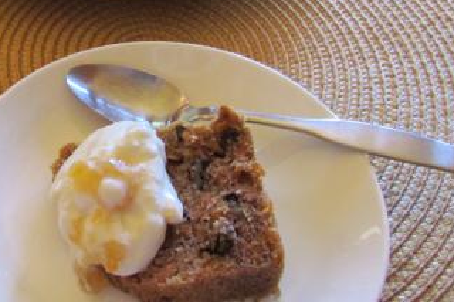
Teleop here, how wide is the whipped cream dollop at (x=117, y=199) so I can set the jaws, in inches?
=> 1.8
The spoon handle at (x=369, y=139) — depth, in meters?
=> 0.414
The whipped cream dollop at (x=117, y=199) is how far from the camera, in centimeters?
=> 38.1
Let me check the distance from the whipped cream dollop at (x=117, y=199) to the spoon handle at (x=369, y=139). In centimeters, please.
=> 10.4
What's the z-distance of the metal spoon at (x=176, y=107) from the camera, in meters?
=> 0.444
